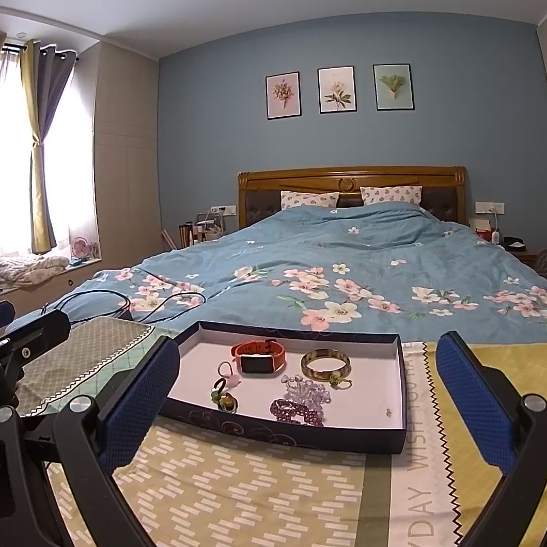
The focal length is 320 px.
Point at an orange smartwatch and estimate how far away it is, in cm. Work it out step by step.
Pixel: (259, 357)
Edges: (234, 357), (285, 357)
Apparent size = 285 - 234 = 51 px
Real size ≈ 6.4 cm
Distance from the camera = focal length · real size / apparent size = 320 · 6.4 / 51 = 40.2 cm
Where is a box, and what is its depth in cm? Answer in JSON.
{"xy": [365, 418], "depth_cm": 28.6}
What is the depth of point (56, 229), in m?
2.047
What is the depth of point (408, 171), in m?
2.231
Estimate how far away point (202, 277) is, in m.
1.193
